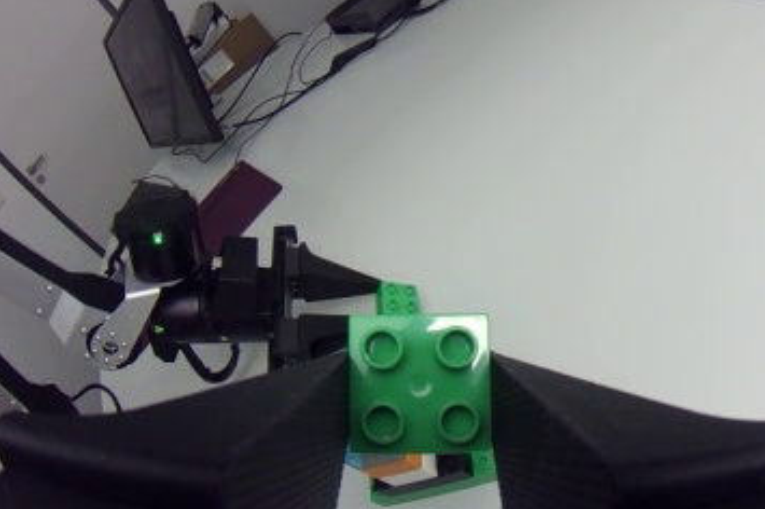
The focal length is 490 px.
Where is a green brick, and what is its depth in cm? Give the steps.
Location: (419, 354)
Endpoints: (420, 315), (420, 451)
Span in the image = 451 - 315 = 136 px
Physical span ~ 3.0 cm
Distance from the camera = focal length * physical span / span in the image = 490 * 3.0 / 136 = 10.8 cm
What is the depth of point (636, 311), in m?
0.317
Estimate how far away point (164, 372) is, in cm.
57.7
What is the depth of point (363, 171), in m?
0.627
